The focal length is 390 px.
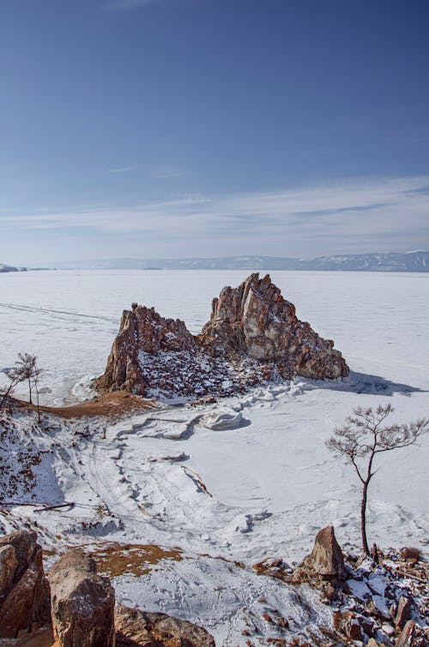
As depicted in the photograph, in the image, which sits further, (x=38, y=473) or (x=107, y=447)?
(x=107, y=447)

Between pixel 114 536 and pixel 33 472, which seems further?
pixel 33 472

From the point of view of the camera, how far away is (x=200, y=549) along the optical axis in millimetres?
14047

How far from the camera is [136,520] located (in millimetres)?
15695

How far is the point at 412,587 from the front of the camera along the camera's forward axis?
1197 cm

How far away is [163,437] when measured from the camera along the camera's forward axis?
925 inches

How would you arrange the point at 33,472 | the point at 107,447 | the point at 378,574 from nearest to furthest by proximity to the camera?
the point at 378,574, the point at 33,472, the point at 107,447

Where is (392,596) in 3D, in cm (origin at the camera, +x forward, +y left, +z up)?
(1173, -532, -818)

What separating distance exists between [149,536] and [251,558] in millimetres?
3803

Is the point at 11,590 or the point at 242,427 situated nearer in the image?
the point at 11,590

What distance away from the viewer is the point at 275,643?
31.0 feet

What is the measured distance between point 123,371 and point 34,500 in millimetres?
15132

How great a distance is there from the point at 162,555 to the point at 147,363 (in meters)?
20.7

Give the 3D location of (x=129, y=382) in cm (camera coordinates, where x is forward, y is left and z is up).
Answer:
(3011, 648, -454)

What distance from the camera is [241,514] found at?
1639 cm

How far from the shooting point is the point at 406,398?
99.5 feet

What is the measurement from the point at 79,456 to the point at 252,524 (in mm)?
9937

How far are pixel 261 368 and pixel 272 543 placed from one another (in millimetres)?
19995

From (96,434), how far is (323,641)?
55.1 ft

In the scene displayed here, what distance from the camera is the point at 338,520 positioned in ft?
52.0

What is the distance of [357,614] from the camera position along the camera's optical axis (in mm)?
10891

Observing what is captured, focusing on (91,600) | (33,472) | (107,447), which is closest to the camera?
(91,600)

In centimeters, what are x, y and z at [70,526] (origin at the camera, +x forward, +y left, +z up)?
(1412, 517, -731)
